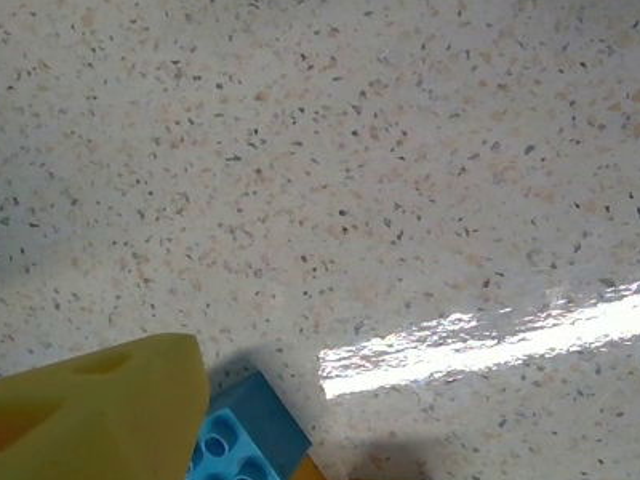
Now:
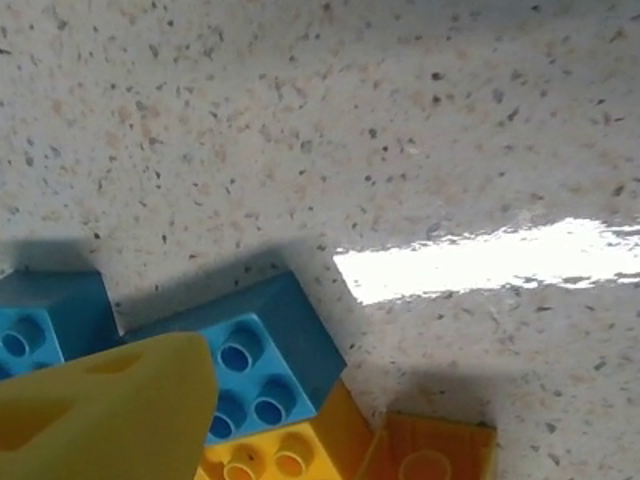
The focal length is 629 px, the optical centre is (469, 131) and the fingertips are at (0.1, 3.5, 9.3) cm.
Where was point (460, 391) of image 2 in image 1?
[401, 456]
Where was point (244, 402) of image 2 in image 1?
out of view
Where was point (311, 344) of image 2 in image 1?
[277, 429]
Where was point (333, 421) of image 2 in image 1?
out of view
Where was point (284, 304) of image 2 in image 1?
[254, 398]
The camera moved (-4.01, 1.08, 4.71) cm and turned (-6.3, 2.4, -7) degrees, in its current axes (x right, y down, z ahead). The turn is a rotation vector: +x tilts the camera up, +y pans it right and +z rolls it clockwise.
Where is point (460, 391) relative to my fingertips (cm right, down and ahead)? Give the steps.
Match in image 1: (401, 456)
Lens distortion: small
With the camera's turn undone = (401, 456) rotated by (6.3, -2.4, 7) degrees = (345, 363)
Disparity in x = 345 - 460 = -115 px
Pixels from centre = 345 - 469 = -124 px
Depth = (focal length * move right - pixels from centre * move ahead) / disparity = (629 * (-4.01) - (-124) * 4.71) / (-115) = (-2522.29 - (-584.04)) / (-115) = -1938.25 / (-115) = 16.9 cm
Right of the camera = (x - centre x) * depth / focal length = (460 - 469) * 16.9 / 629 = -0.2 cm
Down from the camera = (y - centre y) * depth / focal length = (391 - 131) * 16.9 / 629 = 7.0 cm
Offset = (right, down, depth) - fingertips = (-0.2, 7.0, 16.9) - (0.1, 3.5, 9.3) = (-0.3, 3.5, 7.6) cm
Would closing now pinch that exact spot? no
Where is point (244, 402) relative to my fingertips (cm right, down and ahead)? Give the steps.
Match in image 1: out of view, so can't triangulate
Depth by eye ~ 15.7 cm
Right of the camera = (x - centre x) * depth / focal length = (244 - 469) * 15.7 / 629 = -5.6 cm
Down from the camera = (y - centre y) * depth / focal length = (402 - 131) * 15.7 / 629 = 6.8 cm
Offset = (right, down, depth) - fingertips = (-5.6, 6.8, 15.7) - (0.1, 3.5, 9.3) = (-5.7, 3.3, 6.4) cm
Would closing now pinch that exact spot? no
